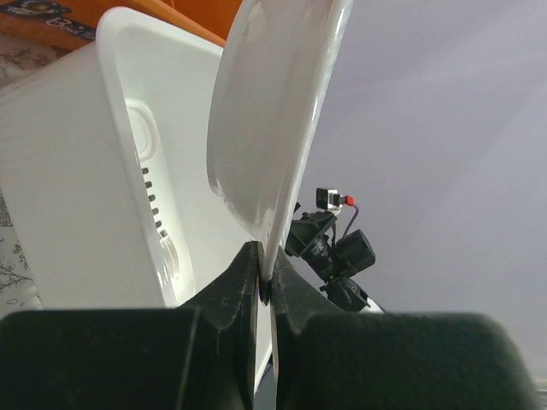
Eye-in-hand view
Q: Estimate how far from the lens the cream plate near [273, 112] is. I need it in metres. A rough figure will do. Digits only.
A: 0.14
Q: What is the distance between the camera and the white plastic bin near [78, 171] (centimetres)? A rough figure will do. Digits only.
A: 22
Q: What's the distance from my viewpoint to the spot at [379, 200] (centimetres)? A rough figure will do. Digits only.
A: 88
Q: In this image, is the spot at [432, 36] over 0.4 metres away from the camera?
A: yes
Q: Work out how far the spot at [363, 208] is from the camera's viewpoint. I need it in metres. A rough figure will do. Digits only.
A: 0.90
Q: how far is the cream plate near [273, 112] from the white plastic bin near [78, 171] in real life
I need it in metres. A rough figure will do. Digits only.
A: 0.16
